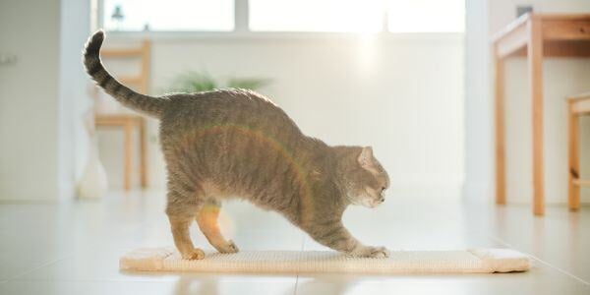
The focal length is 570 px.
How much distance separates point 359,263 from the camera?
1389mm

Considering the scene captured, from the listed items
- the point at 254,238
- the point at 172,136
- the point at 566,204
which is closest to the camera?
the point at 172,136

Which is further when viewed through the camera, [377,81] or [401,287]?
[377,81]

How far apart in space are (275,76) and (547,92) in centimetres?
236

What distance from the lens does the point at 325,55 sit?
16.4 feet

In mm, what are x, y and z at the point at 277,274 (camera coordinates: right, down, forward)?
(-40, 299, 1340)

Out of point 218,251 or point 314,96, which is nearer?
point 218,251

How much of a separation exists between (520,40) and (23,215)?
2585 mm

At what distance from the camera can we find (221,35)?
198 inches

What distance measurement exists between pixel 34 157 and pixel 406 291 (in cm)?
285

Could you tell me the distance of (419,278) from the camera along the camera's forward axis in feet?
4.27

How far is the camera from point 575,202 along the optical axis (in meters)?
3.00

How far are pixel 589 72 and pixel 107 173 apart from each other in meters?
3.86

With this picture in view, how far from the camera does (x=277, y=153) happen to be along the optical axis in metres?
1.48

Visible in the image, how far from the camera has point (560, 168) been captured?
3.30 metres

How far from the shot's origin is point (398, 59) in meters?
4.98

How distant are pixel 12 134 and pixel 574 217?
3.10 m

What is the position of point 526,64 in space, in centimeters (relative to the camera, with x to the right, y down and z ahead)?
(137, -49, 337)

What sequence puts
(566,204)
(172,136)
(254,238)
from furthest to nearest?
(566,204)
(254,238)
(172,136)

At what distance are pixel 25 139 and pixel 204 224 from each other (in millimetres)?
2295

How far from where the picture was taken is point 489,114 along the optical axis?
3.46 meters

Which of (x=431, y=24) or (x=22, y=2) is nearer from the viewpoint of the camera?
(x=22, y=2)

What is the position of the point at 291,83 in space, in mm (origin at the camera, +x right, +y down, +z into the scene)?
(-30, -564, 4996)
